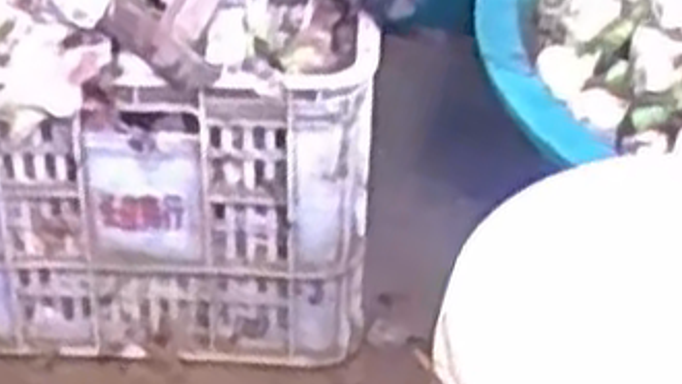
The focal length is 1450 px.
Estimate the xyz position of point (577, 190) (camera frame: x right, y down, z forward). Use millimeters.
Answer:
(139, -1, 872)

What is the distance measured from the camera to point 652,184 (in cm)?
89.9

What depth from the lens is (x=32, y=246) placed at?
1.24 meters

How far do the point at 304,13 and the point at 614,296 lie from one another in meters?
0.46

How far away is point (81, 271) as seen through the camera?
125.7 cm

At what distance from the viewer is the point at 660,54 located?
1222 millimetres

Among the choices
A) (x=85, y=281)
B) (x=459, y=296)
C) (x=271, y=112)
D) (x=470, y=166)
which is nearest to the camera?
(x=459, y=296)

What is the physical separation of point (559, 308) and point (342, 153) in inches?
12.42

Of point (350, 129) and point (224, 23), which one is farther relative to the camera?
point (224, 23)

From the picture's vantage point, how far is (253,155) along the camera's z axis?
46.12 inches

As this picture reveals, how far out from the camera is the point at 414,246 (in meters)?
1.49

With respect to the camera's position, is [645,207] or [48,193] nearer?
[645,207]

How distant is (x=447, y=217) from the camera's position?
150.0 centimetres

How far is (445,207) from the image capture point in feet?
4.95

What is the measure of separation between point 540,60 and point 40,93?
46.2 cm

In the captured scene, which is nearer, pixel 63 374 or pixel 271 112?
pixel 271 112

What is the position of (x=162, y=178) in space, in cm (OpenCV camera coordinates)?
(-14.7, -1.1, 119.4)

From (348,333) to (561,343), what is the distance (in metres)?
0.36

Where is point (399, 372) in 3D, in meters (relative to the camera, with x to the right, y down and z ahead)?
(0.050, 0.154, 1.255)

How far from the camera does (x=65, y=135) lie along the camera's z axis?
1.17m

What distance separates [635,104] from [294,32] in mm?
307

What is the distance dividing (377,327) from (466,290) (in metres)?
0.48

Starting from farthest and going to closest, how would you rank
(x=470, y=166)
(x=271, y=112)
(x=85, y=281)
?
(x=470, y=166), (x=85, y=281), (x=271, y=112)
